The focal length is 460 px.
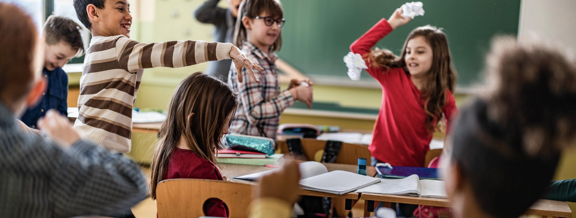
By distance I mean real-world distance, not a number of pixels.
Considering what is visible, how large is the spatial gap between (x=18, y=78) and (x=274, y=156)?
1.49m

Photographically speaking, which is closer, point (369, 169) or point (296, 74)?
point (369, 169)

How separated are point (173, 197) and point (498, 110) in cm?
97

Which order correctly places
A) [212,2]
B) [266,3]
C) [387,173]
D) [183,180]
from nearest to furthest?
[183,180] < [387,173] < [266,3] < [212,2]

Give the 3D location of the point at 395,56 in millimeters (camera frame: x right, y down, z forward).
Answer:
(614, -300, 2598)

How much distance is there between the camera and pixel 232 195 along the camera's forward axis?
4.35ft

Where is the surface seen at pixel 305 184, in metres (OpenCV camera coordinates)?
(0.06, 0.27, 1.64)

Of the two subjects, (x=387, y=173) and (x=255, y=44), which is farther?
(x=255, y=44)

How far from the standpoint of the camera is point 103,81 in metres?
1.59

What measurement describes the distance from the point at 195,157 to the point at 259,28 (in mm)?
1203

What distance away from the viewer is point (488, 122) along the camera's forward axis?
71 centimetres

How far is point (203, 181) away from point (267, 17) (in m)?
1.38

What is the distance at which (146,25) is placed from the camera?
446 centimetres

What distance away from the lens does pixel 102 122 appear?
1588 mm

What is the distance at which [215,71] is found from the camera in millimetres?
3451

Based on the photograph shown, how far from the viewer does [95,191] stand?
0.82 metres

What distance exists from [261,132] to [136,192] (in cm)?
170

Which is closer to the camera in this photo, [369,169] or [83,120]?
[83,120]

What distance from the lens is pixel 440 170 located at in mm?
1908

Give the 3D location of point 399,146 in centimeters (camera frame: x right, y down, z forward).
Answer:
(58, 19, 238)

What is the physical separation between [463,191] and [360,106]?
3.12m

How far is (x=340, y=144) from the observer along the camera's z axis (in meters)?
2.48

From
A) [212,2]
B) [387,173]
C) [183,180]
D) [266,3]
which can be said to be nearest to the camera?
[183,180]
